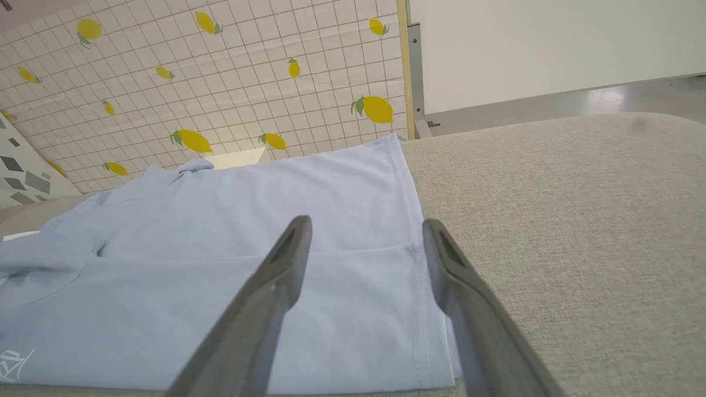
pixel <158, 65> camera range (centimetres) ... 79
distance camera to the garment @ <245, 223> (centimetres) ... 30
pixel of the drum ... Not found
